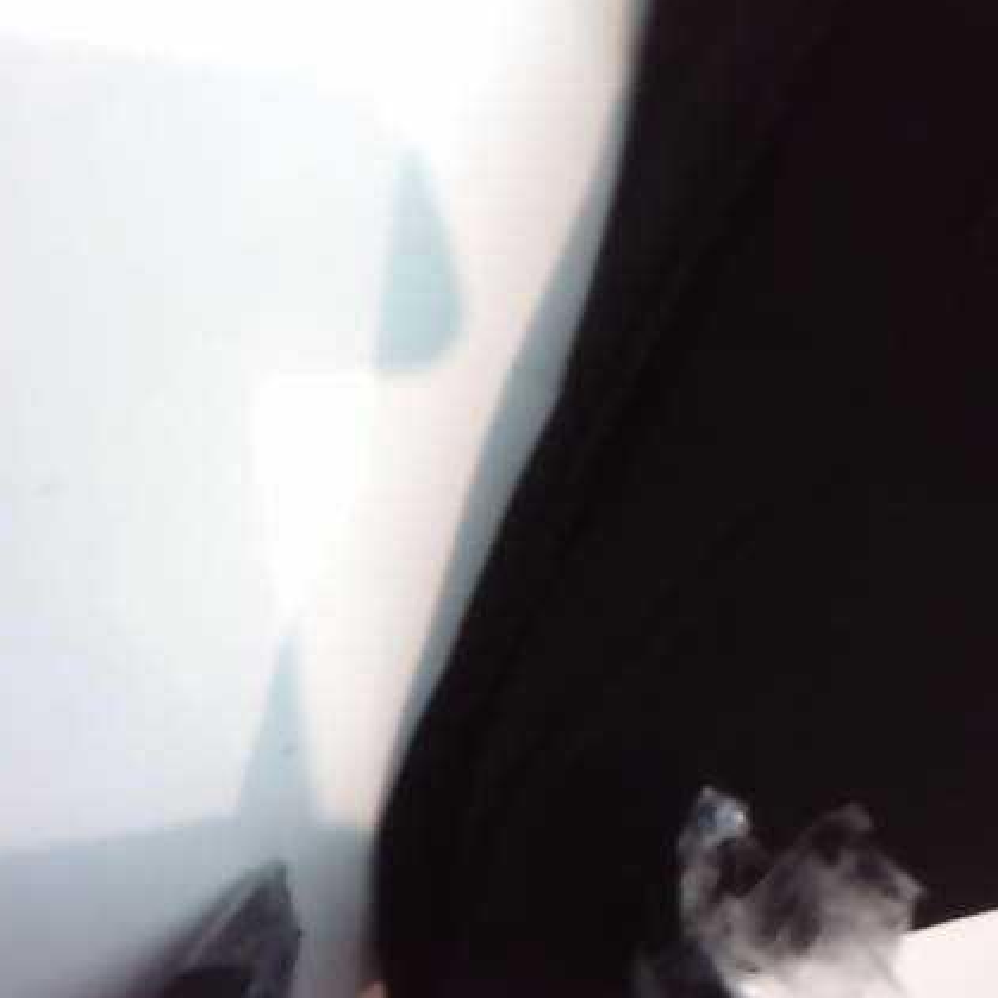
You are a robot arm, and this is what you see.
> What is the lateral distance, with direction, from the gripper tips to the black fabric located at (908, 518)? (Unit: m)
right by 0.055 m
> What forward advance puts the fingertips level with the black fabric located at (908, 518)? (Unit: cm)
6.1 cm
